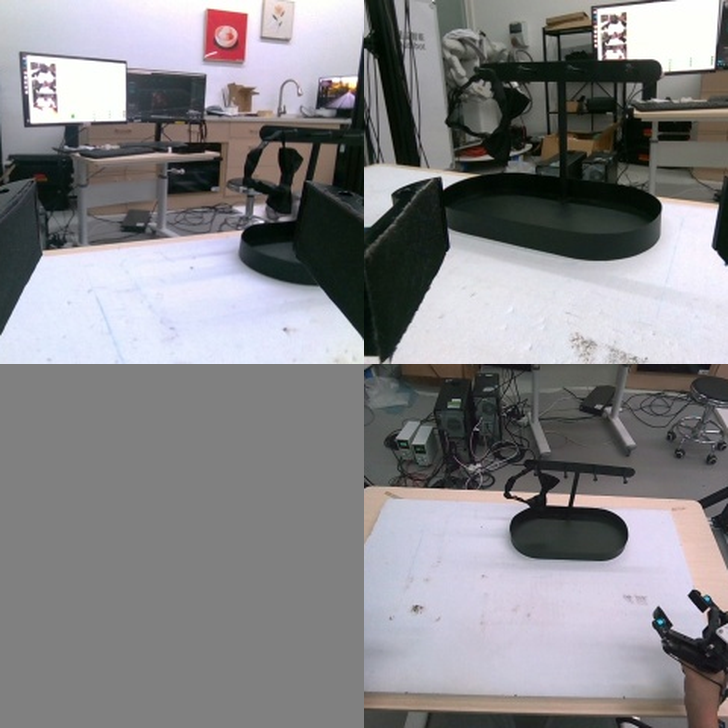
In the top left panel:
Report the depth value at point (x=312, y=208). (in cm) 10 cm
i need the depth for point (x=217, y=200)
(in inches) 126 in
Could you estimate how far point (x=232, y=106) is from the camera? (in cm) 360 cm
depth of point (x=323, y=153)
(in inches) 144 in
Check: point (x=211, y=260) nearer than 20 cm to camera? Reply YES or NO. NO
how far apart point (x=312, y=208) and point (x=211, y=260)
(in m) 0.42 m
